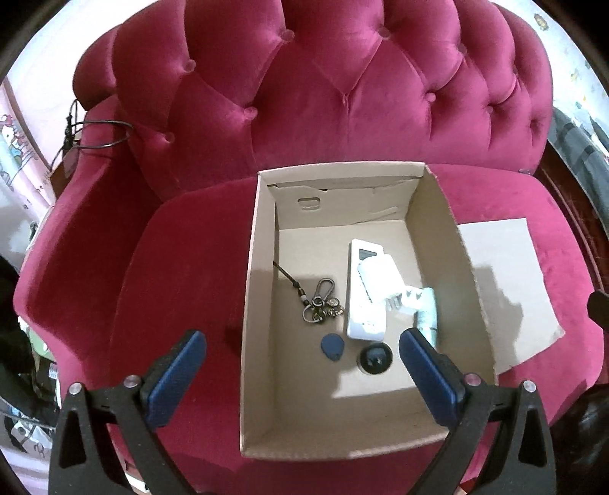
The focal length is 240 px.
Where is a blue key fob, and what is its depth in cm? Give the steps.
Pixel: (333, 346)
Endpoints: (321, 339), (343, 352)
Size in pixels = √((343 − 321)² + (352 − 339)²) = 26 px
Physical size ≈ 3.1 cm
Depth = focal length × physical size / size in pixels = 240 × 3.1 / 26 = 28.6 cm
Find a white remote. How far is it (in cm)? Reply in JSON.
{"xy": [361, 304], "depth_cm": 27.0}
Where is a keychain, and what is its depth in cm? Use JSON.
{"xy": [321, 301], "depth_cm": 29.6}
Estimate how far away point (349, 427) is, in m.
0.224
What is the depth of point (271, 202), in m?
0.289
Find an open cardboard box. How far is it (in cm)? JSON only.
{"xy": [259, 304], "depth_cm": 21.8}
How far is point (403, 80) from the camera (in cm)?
30.1
